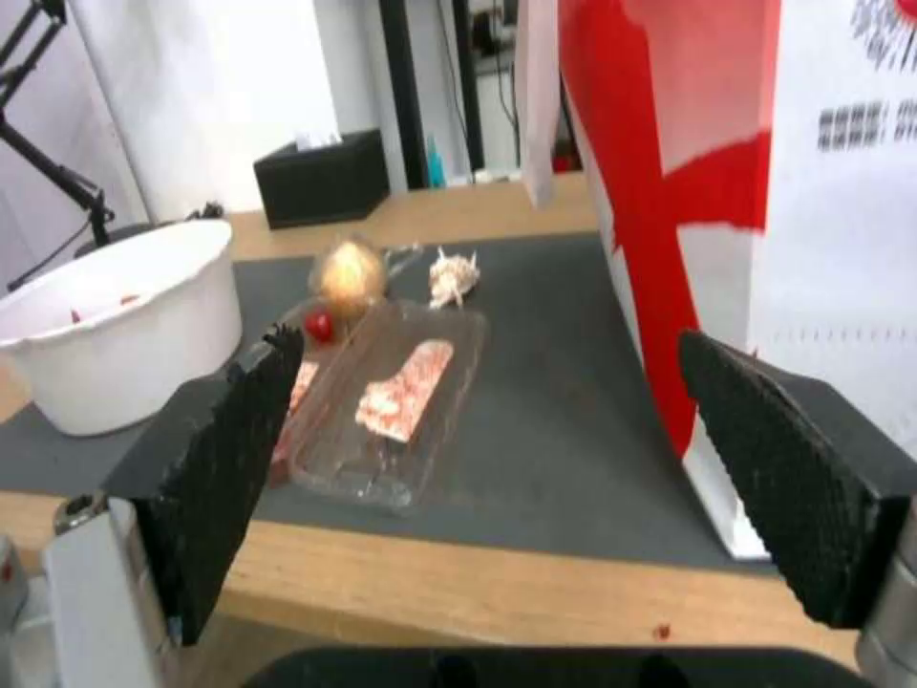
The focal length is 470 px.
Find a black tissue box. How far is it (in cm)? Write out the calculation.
Position in the image: (335, 182)
Endpoints: (260, 192), (386, 170)
Size in pixels = √((386 - 260)² + (192 - 170)²) = 128 px
True size ≈ 22.7 cm
Depth = focal length · true size / size in pixels = 470 · 22.7 / 128 = 83.4 cm
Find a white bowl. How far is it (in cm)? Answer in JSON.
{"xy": [100, 374], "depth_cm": 41.3}
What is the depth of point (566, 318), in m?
0.457
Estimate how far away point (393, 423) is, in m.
0.367
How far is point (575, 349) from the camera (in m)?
0.419
